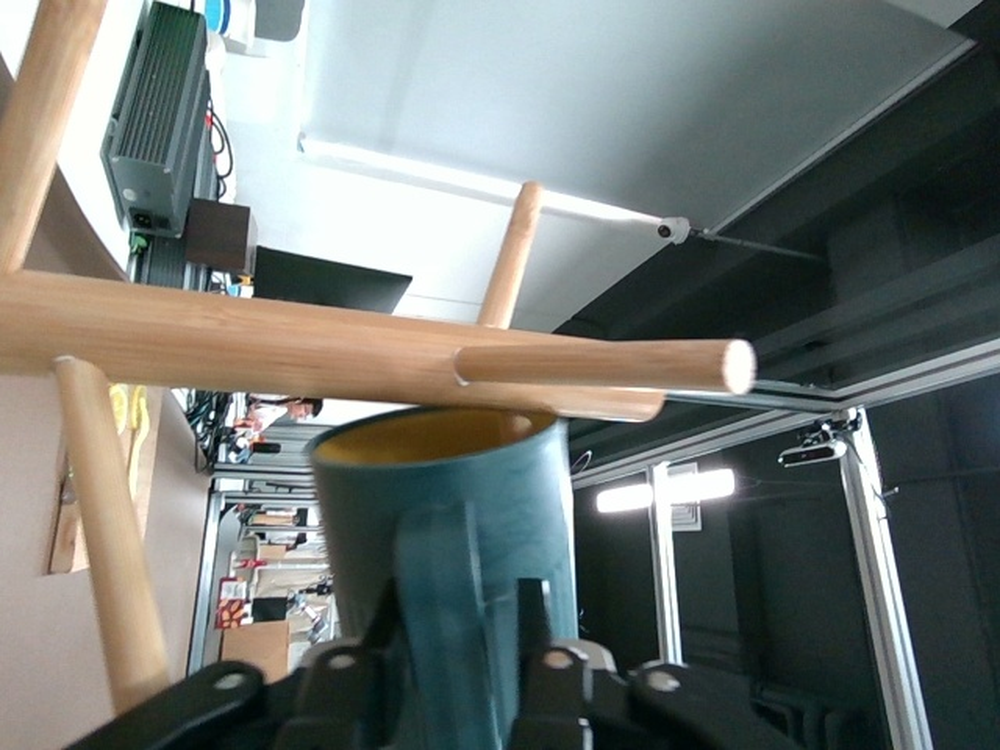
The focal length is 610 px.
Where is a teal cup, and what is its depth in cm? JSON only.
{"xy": [446, 500], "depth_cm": 13.9}
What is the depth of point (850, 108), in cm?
300.9
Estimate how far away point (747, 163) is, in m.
3.409
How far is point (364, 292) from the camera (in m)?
1.327
